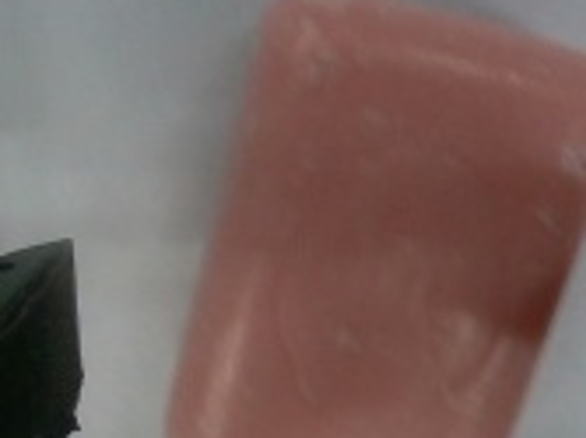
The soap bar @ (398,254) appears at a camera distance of 10.6 centimeters.
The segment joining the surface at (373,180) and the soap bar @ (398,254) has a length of 1.1 centimeters.
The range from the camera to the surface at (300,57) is 10.1 centimeters.
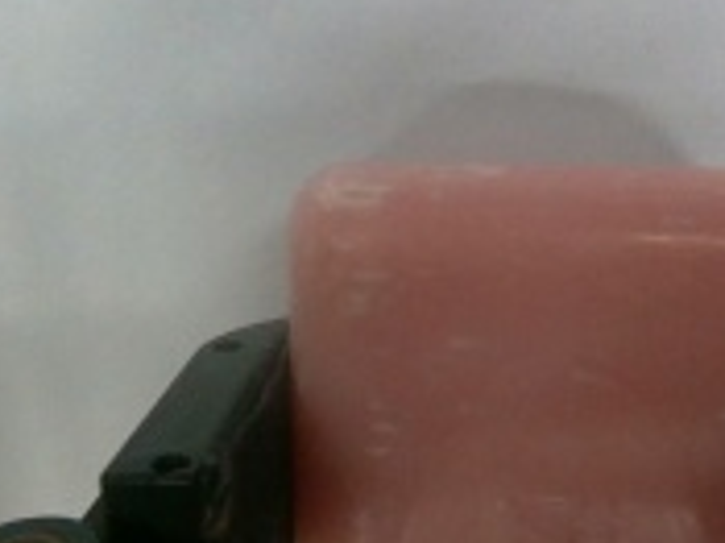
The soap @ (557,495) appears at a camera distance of 7.7 centimeters.
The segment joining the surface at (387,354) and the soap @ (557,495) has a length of 2.0 centimeters.
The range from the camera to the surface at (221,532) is 6.8 centimeters.
